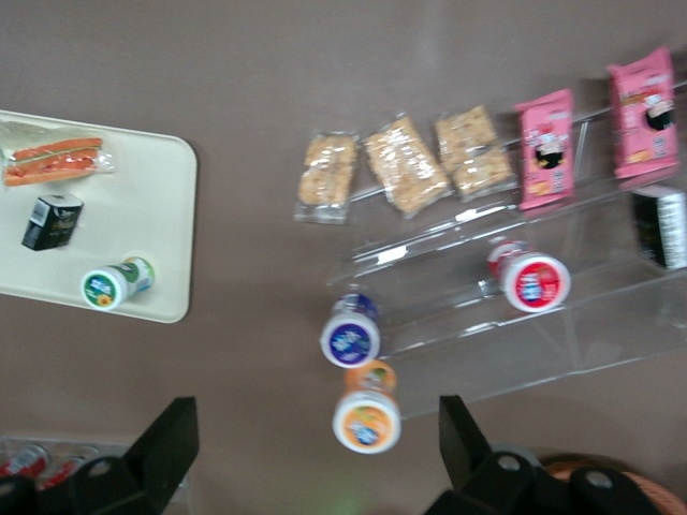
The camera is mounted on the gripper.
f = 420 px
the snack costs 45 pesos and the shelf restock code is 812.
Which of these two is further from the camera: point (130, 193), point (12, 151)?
Point (130, 193).
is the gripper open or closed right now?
the gripper is open, with its two black fingers apart.
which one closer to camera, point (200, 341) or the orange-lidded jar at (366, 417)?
The orange-lidded jar at (366, 417).
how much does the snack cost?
45 pesos
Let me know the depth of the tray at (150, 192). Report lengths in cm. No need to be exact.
57 centimetres.
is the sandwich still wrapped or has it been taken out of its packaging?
it's still wrapped in clear plastic.
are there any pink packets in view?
yes, there are pink packets at the upper right.
